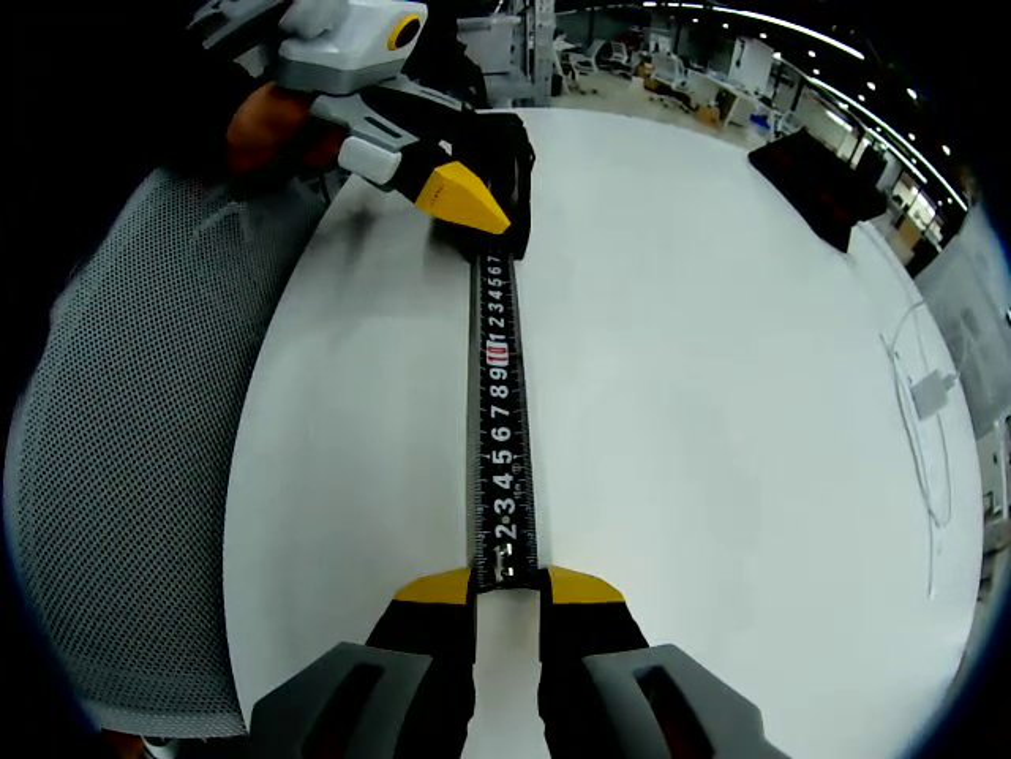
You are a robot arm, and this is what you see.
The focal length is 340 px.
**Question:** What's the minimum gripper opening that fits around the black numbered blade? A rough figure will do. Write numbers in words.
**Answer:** two centimetres

